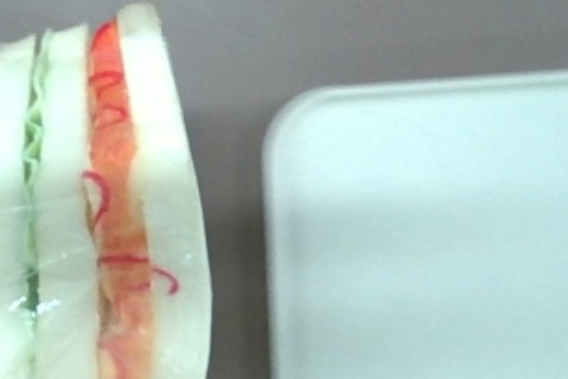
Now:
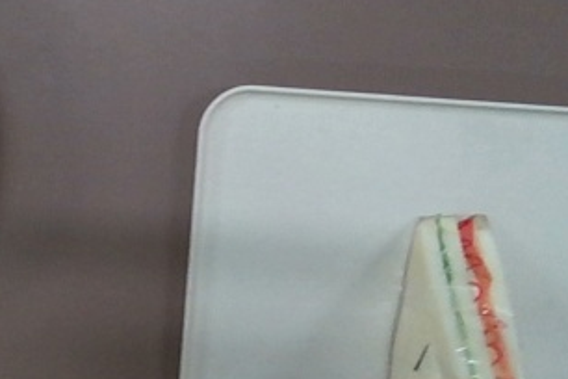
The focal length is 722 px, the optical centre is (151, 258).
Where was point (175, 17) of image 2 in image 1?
[215, 14]
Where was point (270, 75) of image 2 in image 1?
[351, 72]
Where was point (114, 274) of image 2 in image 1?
hidden
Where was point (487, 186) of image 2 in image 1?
out of view
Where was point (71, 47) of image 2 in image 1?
hidden
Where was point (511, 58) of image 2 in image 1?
out of view
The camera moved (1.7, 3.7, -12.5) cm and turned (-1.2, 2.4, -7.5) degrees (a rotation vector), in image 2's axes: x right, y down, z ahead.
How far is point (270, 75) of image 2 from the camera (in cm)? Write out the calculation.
Same point in image 1: (351, 72)
Lens distortion: small
Without the rotation = (351, 72) rotated by (1.2, -2.4, 7.5) degrees = (343, 84)
Disparity in x = 343 - 270 = 73 px
Pixels from centre = 343 - 151 = 192 px
Depth = (focal length * move right - pixels from centre * move ahead) / disparity = (722 * 1.7 - 192 * (-12.5)) / 73 = (1227.4 - (-2400)) / 73 = 3627.4 / 73 = 49.7 cm
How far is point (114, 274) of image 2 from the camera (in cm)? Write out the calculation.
Same point in image 1: hidden, so can't triangulate
Depth by eye: about 52.2 cm
